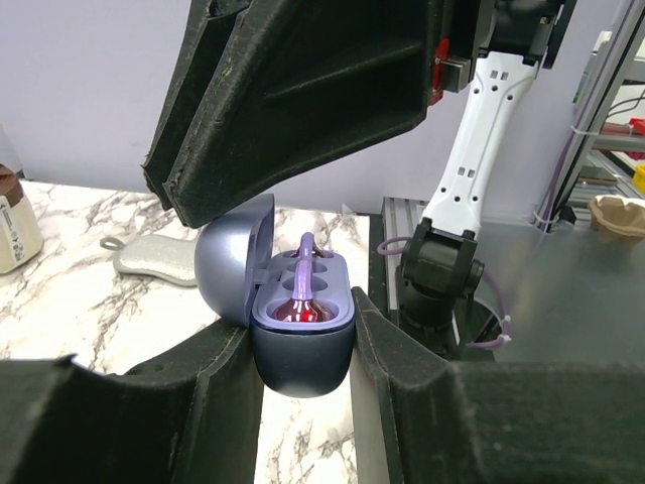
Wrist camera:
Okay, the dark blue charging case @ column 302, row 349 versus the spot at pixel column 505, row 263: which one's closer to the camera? dark blue charging case @ column 302, row 349
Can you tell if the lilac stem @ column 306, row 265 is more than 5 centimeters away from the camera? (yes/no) yes
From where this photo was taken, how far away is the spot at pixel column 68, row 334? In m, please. 0.475
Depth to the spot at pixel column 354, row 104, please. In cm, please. 12.1
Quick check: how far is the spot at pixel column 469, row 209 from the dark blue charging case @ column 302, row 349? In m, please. 0.368
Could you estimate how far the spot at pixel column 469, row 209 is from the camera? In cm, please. 42.0
